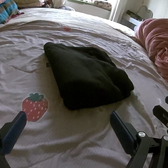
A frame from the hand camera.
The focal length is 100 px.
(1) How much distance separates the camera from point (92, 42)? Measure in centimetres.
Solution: About 50.6 cm.
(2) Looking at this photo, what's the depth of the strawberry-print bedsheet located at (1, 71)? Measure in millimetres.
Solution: About 228 mm.
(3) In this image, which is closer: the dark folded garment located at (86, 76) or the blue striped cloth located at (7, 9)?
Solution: The dark folded garment.
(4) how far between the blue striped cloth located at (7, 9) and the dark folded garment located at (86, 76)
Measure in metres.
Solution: About 0.779 m.
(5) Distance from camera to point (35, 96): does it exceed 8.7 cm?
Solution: Yep.
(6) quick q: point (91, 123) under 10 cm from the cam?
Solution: Nope.
